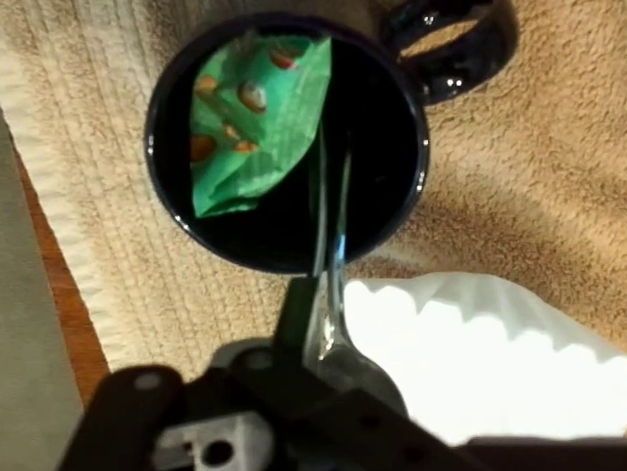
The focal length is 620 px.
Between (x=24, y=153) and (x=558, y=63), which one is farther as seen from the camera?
(x=24, y=153)

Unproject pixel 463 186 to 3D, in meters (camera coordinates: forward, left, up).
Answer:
(0.288, -0.071, 0.023)

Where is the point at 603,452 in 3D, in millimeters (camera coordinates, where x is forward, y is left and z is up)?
(91, -44, -33)

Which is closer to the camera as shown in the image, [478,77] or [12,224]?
[478,77]

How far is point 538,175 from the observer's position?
0.284 metres

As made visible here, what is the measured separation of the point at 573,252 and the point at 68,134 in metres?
0.246

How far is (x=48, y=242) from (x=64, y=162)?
4.9cm

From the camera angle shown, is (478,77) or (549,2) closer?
(478,77)

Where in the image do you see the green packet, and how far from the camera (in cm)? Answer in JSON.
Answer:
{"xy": [262, 125], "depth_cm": 19.3}

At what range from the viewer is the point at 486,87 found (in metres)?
0.264

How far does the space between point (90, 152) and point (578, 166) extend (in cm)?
22.4

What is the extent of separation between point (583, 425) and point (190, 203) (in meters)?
0.192

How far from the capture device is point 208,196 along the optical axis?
0.642 ft

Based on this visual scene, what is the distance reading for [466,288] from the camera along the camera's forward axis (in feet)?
0.883

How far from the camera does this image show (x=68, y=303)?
336mm

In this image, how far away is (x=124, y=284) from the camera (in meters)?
0.325

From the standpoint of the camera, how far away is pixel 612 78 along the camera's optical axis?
0.261m

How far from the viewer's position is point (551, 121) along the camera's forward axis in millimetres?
270
